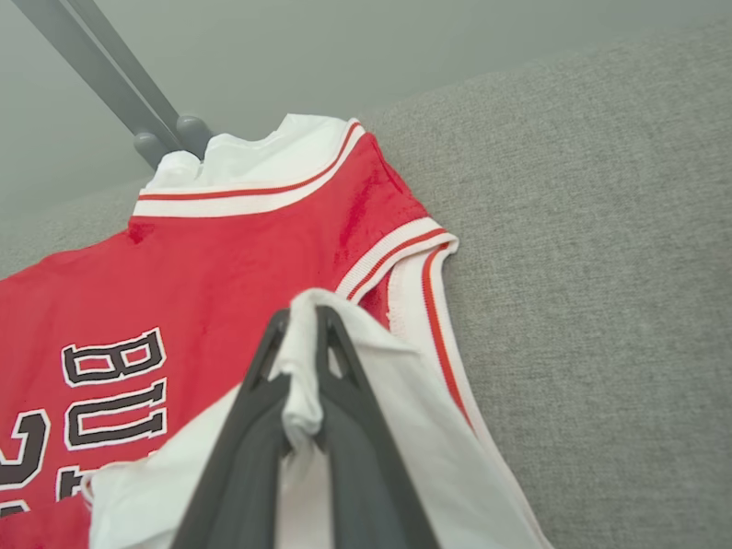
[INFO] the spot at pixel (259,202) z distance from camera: 251 millimetres
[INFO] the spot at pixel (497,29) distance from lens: 525 millimetres
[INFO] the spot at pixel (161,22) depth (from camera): 486 millimetres
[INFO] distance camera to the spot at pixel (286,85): 563 millimetres
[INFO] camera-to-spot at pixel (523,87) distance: 273 millimetres
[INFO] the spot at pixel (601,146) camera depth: 227 millimetres
